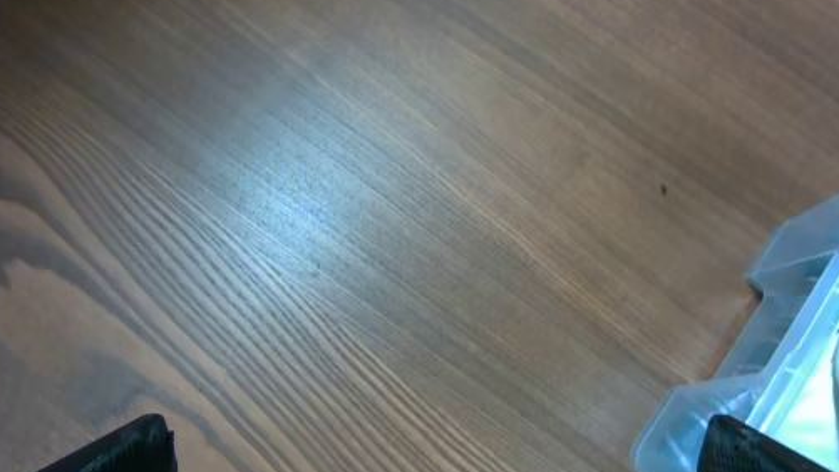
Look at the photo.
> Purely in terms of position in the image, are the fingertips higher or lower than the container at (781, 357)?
lower
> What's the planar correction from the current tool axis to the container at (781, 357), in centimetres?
right 17.9; down 10.3
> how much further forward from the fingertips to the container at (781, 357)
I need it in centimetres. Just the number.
16.0
